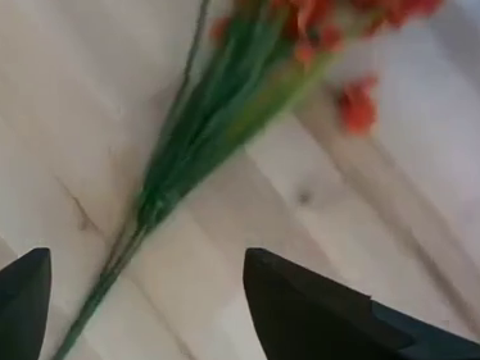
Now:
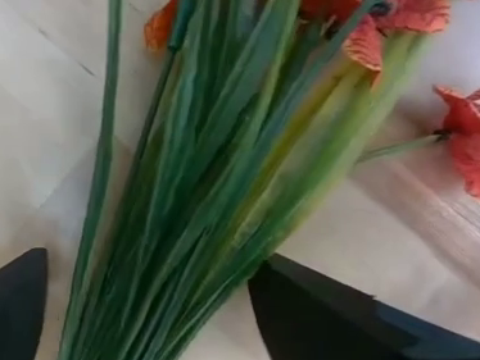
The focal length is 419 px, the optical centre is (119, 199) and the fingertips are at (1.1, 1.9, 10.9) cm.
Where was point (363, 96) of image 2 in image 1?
[305, 75]
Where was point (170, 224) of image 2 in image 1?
[209, 119]
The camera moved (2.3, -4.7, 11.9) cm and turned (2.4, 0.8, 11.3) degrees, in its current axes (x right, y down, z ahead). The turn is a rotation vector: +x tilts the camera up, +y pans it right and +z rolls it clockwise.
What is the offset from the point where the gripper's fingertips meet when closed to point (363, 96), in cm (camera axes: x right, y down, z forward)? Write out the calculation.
In image 1: (305, 75)
Lens distortion: small
Without the rotation = (305, 75) rotated by (-2.4, -0.8, -11.3) degrees = (270, 62)
Disparity in x = 270 − 363 = -93 px
Pixels from centre = 270 − 119 = 151 px
Depth = (focal length × move right − pixels from centre × move ahead) / disparity = (419 × 2.3 − 151 × 11.9) / (-93) = (963.7 − 1796.9) / (-93) = -833.2 / (-93) = 9.0 cm
Right of the camera = (x − centre x) × depth / focal length = (363 − 119) × 9.0 / 419 = 5.2 cm
Down from the camera = (y − centre y) × depth / focal length = (96 − 199) × 9.0 / 419 = -2.2 cm
From the fingertips = (right, down, depth) − fingertips = (5.2, -2.2, 9.0) − (1.1, 1.9, 10.9) = (4.1, -4.1, -1.9) cm
Between the fingers? no
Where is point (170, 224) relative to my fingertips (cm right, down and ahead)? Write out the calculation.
In image 1: (209, 119)
Lens distortion: small
Without the rotation = (209, 119) rotated by (-2.4, -0.8, -11.3) degrees = (187, 122)
Disparity in y = 122 − 224 = -102 px
Pixels from centre = 122 − 199 = -77 px
Depth = (focal length × move down − pixels from centre × move ahead) / disparity = (419 × (-4.7) − (-77) × 11.9) / (-102) = (-1969.3 − (-916.3)) / (-102) = -1053 / (-102) = 10.3 cm
Right of the camera = (x − centre x) × depth / focal length = (170 − 119) × 10.3 / 419 = 1.3 cm
Down from the camera = (y − centre y) × depth / focal length = (224 − 199) × 10.3 / 419 = 0.6 cm
From the fingertips = (right, down, depth) − fingertips = (1.3, 0.6, 10.3) − (1.1, 1.9, 10.9) = (0.2, -1.3, -0.6) cm
Between the fingers? maybe
